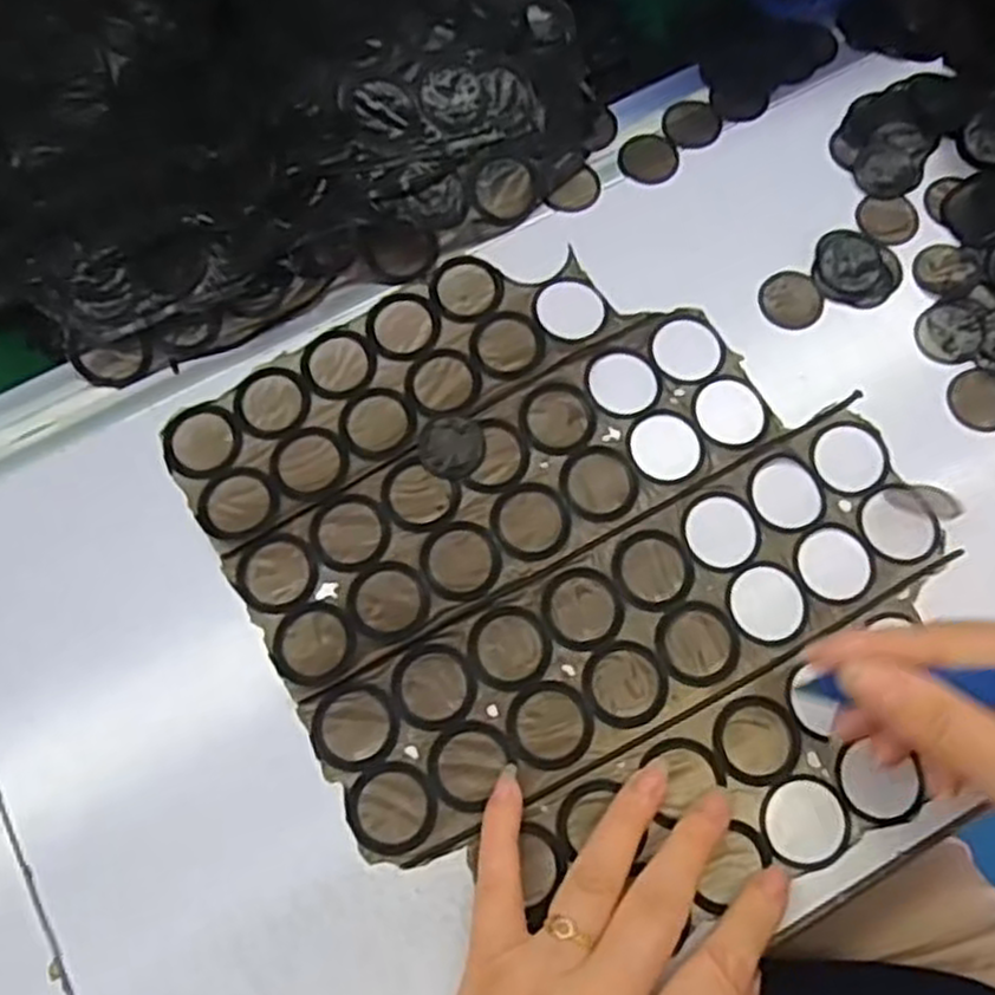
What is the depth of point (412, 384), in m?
0.375
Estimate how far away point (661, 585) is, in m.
0.343
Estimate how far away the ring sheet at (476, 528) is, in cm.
36.1
